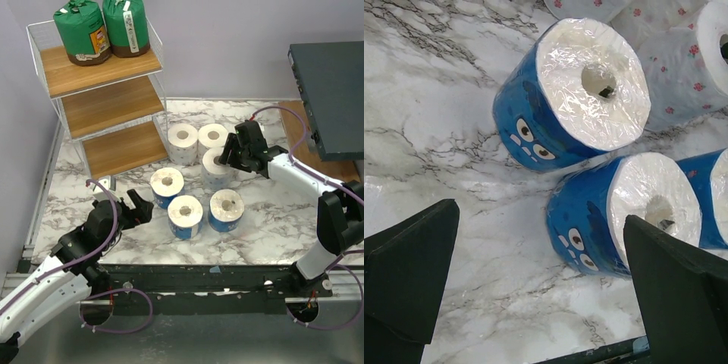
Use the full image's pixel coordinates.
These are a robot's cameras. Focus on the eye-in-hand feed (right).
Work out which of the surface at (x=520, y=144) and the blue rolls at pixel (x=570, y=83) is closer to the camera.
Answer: blue rolls at pixel (x=570, y=83)
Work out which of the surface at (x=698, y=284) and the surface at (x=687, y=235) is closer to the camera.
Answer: surface at (x=698, y=284)
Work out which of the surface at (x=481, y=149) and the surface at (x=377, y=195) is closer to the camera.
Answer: surface at (x=377, y=195)
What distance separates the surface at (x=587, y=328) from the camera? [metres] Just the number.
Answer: 0.316
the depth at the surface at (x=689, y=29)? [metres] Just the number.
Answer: 0.297
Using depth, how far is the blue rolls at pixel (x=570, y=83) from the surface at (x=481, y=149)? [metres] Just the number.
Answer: 0.112
